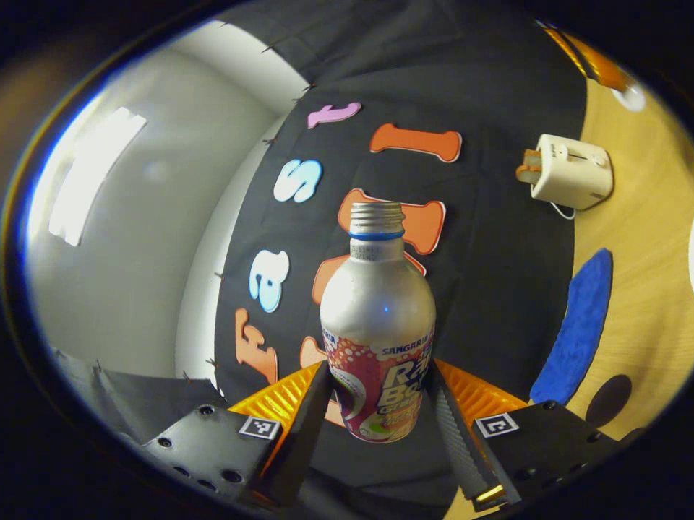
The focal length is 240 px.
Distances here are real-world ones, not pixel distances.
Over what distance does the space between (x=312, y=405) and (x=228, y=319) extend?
3.734 feet

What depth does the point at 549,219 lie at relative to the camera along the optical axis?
15.75 inches

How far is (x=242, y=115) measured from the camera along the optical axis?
5.146ft

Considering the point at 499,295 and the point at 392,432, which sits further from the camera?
the point at 499,295

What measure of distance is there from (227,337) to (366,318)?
1.21m

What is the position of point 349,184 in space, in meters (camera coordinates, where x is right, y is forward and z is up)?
(0.004, 0.740, 0.288)

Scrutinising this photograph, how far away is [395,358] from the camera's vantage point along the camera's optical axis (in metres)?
0.10

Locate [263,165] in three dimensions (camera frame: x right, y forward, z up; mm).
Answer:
(-473, 1121, 584)

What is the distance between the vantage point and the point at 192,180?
1522mm

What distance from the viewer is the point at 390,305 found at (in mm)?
94

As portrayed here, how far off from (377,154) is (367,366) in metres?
0.74

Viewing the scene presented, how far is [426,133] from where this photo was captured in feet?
1.86

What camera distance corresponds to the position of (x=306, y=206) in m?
0.84

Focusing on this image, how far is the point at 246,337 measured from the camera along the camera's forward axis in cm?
91.2

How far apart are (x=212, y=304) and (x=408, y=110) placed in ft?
5.27

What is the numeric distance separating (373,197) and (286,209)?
39.5cm

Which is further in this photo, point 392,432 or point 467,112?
point 467,112

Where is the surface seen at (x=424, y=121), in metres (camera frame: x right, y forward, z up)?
(0.222, 0.561, 0.486)

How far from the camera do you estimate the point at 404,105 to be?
0.60 m

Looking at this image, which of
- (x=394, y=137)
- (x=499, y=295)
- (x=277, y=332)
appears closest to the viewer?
(x=499, y=295)

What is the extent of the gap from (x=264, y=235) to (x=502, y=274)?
889 millimetres

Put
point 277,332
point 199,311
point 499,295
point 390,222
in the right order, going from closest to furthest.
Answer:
point 390,222, point 499,295, point 277,332, point 199,311
